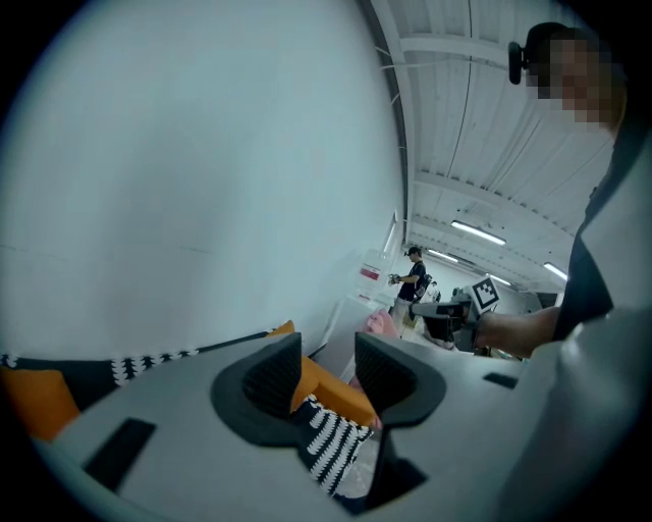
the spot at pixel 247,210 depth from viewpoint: 45.2 cm
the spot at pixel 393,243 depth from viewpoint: 397.8 cm
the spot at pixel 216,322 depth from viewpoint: 47.7 cm
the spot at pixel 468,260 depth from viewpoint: 414.5 cm
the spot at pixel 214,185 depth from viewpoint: 33.9 cm
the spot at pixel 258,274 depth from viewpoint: 58.6 cm
